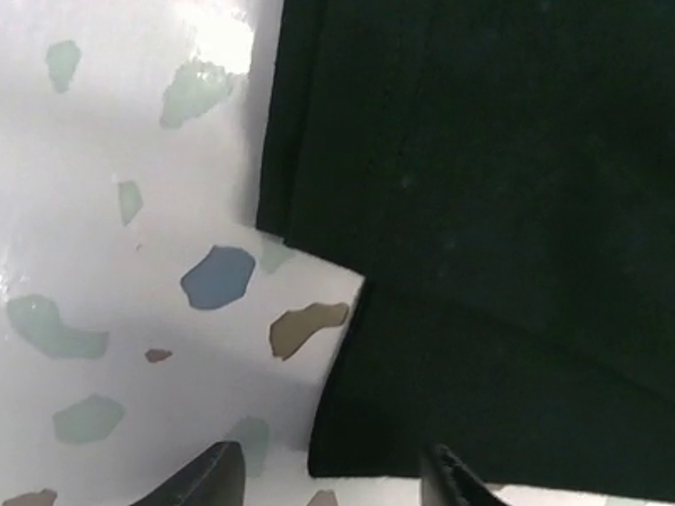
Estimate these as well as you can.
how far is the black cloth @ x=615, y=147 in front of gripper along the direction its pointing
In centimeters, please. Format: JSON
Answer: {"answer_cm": 5.4}
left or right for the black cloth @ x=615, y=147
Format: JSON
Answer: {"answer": "right"}
